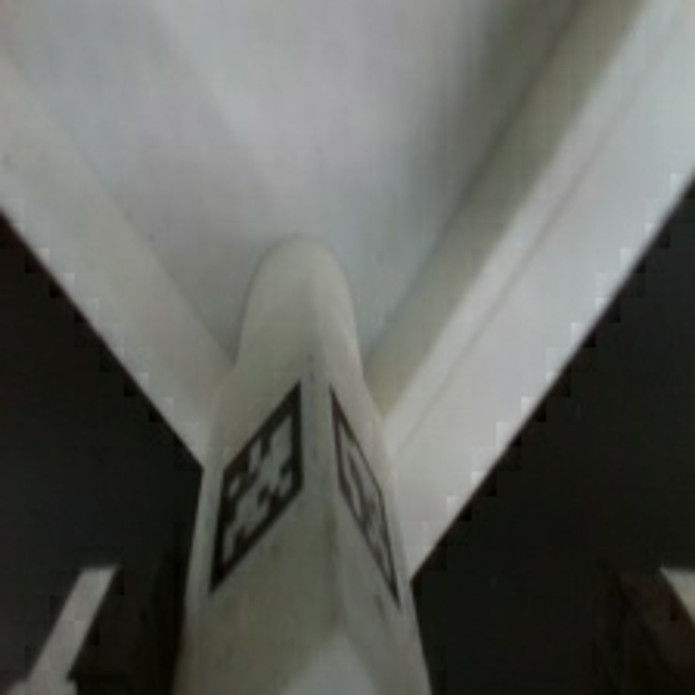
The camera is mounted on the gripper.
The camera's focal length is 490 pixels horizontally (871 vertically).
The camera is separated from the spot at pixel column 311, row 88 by 13 centimeters.
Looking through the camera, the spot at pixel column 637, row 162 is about 12 centimeters away.
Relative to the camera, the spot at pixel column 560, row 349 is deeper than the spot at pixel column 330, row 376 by 4 centimeters.
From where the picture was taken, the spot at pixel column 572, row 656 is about 20 centimeters away.
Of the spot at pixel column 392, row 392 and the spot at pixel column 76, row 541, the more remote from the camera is the spot at pixel column 76, row 541.
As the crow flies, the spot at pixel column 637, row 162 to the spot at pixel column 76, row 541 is 18 centimeters.
